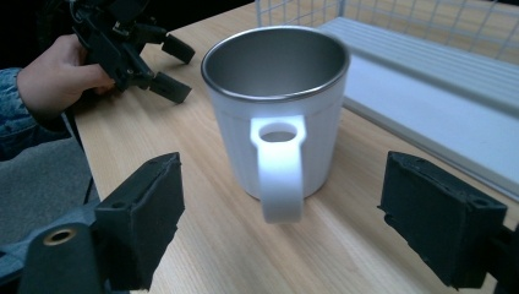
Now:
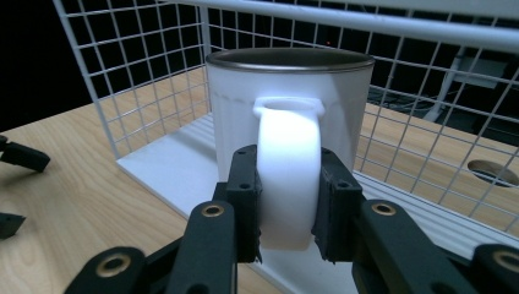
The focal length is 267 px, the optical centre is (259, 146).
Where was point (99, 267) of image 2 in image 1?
on the gripper
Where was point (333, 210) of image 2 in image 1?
on the gripper
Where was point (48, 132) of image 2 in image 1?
[192, 35]
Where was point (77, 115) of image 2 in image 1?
[211, 23]
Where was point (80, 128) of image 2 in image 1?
[216, 32]
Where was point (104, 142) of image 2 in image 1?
hidden
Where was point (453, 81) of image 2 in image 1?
out of view
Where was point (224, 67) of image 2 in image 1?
moved
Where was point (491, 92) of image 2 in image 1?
out of view
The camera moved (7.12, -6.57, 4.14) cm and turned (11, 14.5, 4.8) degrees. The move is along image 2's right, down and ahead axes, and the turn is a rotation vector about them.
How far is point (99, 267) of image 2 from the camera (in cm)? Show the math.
In image 1: it moves with the camera, so can't triangulate
Depth by eye ≈ 5.2 cm
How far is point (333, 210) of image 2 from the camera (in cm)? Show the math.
In image 1: it moves with the camera, so can't triangulate
Depth by eye ≈ 7.2 cm
